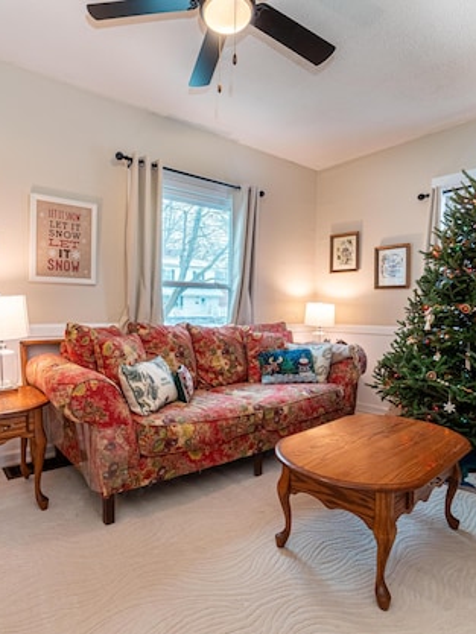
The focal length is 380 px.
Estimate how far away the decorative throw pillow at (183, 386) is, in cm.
248.4
